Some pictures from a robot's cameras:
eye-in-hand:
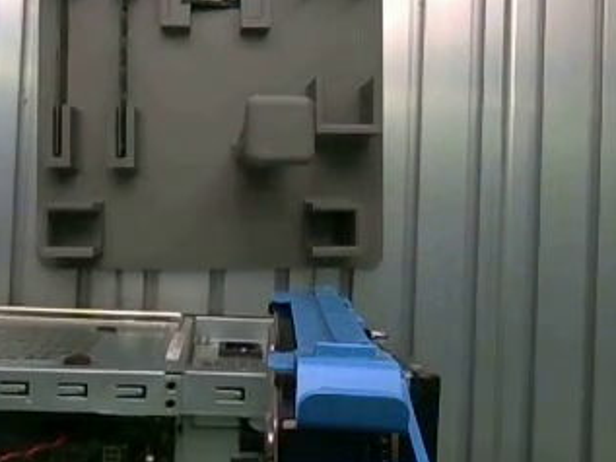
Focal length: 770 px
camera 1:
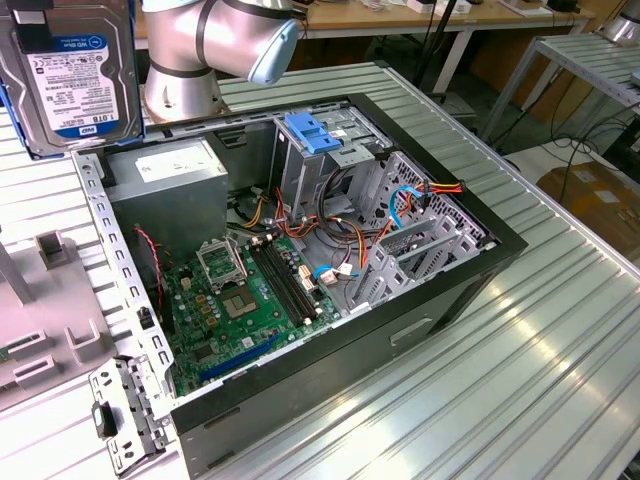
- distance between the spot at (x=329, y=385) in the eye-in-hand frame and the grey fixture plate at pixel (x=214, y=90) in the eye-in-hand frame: 36.2 centimetres
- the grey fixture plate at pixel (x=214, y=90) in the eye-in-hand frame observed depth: 46.0 centimetres
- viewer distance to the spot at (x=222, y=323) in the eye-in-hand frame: 46.2 centimetres
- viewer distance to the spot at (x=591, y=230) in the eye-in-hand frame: 50.0 centimetres
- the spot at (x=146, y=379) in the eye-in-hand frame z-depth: 29.5 centimetres
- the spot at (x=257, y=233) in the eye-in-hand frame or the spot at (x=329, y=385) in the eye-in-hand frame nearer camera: the spot at (x=329, y=385) in the eye-in-hand frame
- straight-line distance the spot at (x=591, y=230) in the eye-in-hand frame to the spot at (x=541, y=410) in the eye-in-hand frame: 12.0 centimetres
